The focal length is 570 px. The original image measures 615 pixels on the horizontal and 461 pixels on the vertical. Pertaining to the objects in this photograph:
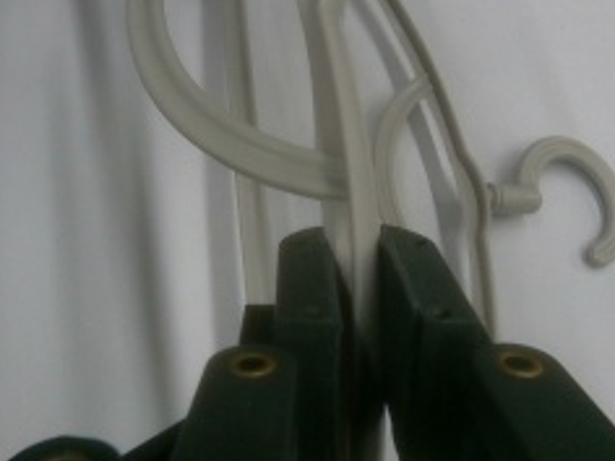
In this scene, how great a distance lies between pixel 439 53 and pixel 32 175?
0.645 ft

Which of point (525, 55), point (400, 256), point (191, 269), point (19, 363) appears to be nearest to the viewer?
point (400, 256)

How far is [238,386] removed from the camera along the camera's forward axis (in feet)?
0.210

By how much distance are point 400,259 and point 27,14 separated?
22.2 cm

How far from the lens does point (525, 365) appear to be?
0.071 metres

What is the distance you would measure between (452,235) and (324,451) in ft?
0.602

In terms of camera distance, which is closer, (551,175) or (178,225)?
(178,225)

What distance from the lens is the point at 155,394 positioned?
194mm

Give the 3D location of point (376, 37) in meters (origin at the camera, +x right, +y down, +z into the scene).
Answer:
(0.034, -0.094, 0.278)

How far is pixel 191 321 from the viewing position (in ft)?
0.678

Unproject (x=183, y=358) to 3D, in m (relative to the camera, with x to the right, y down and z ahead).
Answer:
(-0.044, 0.046, 0.201)

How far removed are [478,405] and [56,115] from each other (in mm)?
208

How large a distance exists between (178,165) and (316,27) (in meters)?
0.134

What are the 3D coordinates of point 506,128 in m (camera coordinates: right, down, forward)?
(0.097, -0.049, 0.277)

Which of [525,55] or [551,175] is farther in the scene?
[525,55]

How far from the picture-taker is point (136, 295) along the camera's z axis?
20.5cm

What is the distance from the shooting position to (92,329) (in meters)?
0.197

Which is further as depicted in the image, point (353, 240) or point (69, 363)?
point (69, 363)

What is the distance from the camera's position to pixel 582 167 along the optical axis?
273 mm

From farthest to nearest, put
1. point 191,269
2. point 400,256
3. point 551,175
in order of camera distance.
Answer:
point 551,175
point 191,269
point 400,256

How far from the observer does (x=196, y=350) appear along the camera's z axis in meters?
0.203

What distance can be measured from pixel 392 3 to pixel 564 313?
0.539ft

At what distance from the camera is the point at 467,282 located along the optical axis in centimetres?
24.0
